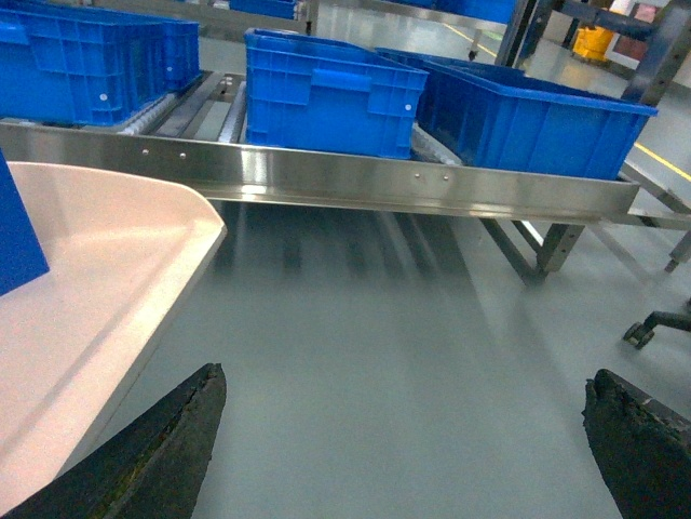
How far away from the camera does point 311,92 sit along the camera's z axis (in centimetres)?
79.1

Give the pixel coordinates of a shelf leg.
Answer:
[551,243]

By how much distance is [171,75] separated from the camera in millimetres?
1191

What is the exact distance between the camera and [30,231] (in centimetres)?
24.6

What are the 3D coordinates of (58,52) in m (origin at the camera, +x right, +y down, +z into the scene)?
(-0.478, -0.353, 0.705)

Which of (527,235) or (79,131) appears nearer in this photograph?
(79,131)

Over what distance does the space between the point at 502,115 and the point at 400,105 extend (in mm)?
207

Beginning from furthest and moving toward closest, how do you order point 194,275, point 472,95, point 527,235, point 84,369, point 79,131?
1. point 527,235
2. point 472,95
3. point 79,131
4. point 194,275
5. point 84,369

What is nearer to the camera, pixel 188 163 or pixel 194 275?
pixel 194 275

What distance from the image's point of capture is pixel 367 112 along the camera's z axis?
83.3 centimetres

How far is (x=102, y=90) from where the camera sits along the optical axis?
759mm

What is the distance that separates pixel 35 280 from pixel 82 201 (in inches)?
2.31

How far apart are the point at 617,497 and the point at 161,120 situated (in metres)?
1.08

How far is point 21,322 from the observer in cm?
22.1

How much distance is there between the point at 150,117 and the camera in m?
0.94

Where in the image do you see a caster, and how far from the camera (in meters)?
(639, 333), 1.048 meters

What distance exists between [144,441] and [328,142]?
82.7 cm

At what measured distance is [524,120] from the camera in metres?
0.86

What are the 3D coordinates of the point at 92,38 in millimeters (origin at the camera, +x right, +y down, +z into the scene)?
(-428, -380, 713)
